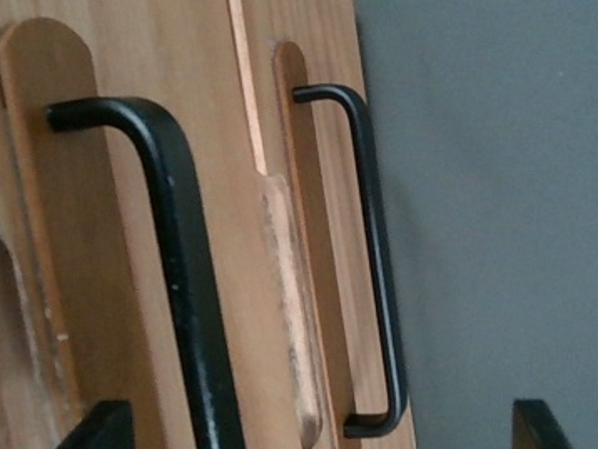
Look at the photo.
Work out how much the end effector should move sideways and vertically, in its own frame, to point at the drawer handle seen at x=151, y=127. left 3.9 centimetres; up 6.8 centimetres
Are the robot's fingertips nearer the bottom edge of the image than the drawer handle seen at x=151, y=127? yes
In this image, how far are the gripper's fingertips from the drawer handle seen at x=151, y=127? approximately 7.9 centimetres
